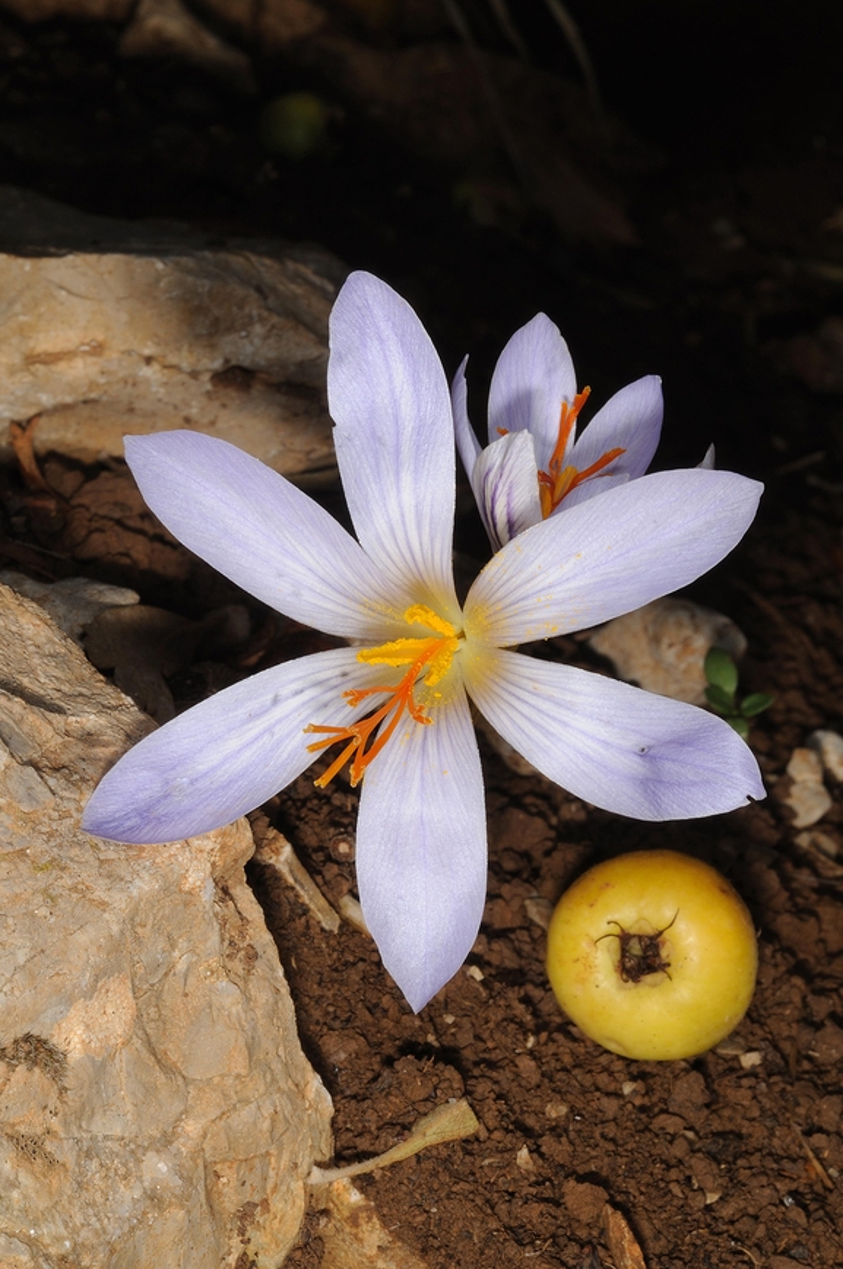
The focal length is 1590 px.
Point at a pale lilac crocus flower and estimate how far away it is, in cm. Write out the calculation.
Location: (424, 647)
Edges: (132, 466), (763, 793)
Apparent span = √((763 - 132)² + (793 - 466)²) = 711 px
True span ≈ 6.6 cm
Distance = focal length × true span / apparent span = 1590 × 6.6 / 711 = 14.8 cm
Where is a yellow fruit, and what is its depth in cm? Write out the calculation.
Location: (653, 955)
Edges: (570, 888), (737, 1024)
Apparent span = √((737 - 570)² + (1024 - 888)²) = 215 px
True span ≈ 2.3 cm
Distance = focal length × true span / apparent span = 1590 × 2.3 / 215 = 17.0 cm
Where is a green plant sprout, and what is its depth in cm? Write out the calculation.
Location: (728, 689)
Edges: (707, 652), (748, 735)
Apparent span = √((748 - 707)² + (735 - 652)²) = 93 px
True span ≈ 1.1 cm
Distance = focal length × true span / apparent span = 1590 × 1.1 / 93 = 18.8 cm
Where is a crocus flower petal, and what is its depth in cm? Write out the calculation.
Location: (392, 437)
Edges: (363, 273), (424, 597)
Apparent span = √((424 - 363)² + (597 - 273)²) = 330 px
True span ≈ 3.1 cm
Distance = focal length × true span / apparent span = 1590 × 3.1 / 330 = 14.9 cm
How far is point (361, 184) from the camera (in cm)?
24.5
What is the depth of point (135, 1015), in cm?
14.8
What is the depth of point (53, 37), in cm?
24.7
